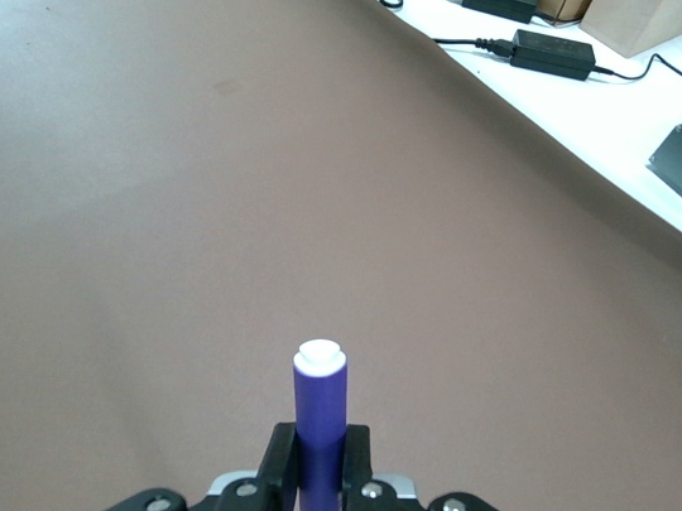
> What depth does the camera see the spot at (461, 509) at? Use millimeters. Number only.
106
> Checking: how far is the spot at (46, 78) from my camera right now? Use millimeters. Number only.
519
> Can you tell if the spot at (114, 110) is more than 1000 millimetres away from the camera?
no
